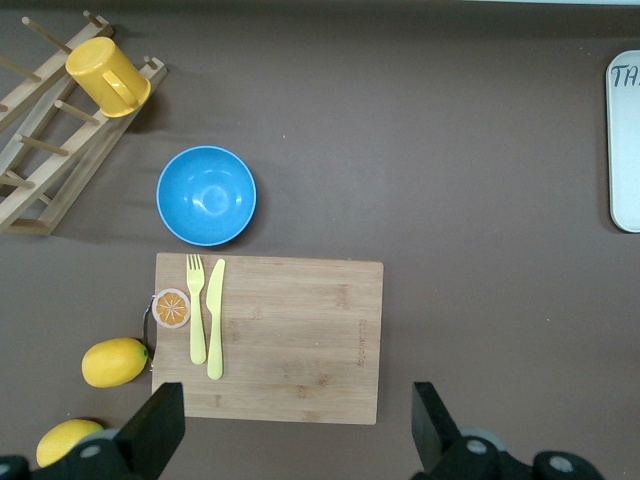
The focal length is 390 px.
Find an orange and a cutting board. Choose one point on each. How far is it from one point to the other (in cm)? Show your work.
Orange: pixel (172, 305), depth ≈ 55.7 cm
Cutting board: pixel (301, 317), depth ≈ 56.2 cm
Offset across the image ≈ 18.7 cm
Depth offset = 56.2 - 55.7 = 0.5 cm
Total distance = √(offset across the image² + depth offset²) = √(18.7² + 0.5²) = 18.7 cm
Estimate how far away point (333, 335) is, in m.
0.562
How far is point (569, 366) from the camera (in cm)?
57.2
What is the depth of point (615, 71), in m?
0.568
